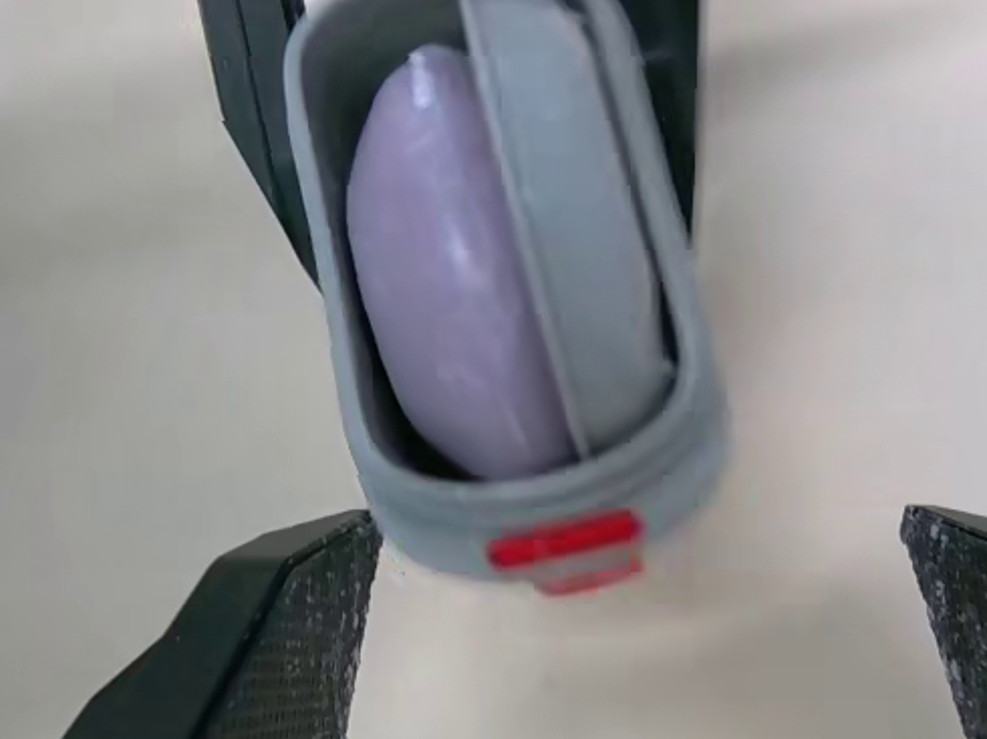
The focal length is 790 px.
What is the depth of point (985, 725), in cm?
8.5
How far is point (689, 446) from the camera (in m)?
0.090
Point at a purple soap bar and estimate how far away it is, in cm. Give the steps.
Pixel: (430, 218)
Opposite edges: (389, 77), (496, 478)
Size in pixels = sqrt((496 - 389)^2 + (478 - 77)^2) = 415 px
Actual size ≈ 4.8 cm
Depth = focal length * actual size / size in pixels = 790 * 4.8 / 415 = 9.1 cm
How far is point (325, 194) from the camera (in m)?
0.101
